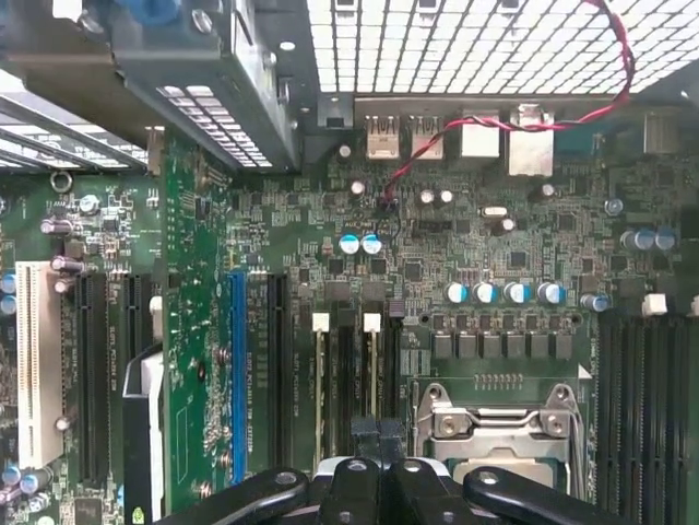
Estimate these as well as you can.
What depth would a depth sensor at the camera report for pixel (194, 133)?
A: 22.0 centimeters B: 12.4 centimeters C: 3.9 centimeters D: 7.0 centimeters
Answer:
B
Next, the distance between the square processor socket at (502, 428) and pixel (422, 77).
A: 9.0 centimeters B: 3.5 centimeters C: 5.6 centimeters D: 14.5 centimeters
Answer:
D
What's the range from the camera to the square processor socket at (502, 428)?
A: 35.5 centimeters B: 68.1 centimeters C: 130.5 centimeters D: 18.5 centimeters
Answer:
D
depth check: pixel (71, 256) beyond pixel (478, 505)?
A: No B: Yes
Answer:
B
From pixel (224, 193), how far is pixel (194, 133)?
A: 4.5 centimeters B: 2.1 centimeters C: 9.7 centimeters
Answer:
A
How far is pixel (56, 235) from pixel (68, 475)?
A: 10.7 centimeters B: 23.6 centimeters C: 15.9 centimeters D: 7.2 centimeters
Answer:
A
